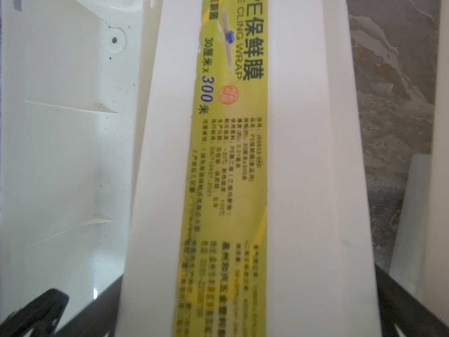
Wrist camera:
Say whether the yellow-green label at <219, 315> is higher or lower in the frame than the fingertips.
lower

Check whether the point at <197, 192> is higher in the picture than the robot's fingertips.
yes

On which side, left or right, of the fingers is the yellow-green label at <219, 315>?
left

